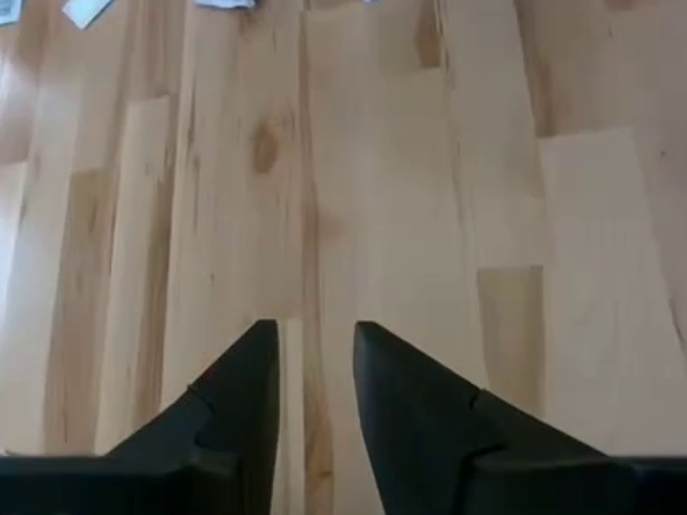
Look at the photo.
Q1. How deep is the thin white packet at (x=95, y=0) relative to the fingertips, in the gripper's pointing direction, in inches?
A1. roughly 15.3 inches

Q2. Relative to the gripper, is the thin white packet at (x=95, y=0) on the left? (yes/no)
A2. yes

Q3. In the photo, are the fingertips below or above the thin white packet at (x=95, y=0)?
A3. below

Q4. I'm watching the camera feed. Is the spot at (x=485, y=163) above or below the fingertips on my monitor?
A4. above

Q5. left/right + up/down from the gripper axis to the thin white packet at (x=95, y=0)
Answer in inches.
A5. left 6.2 inches and up 4.2 inches

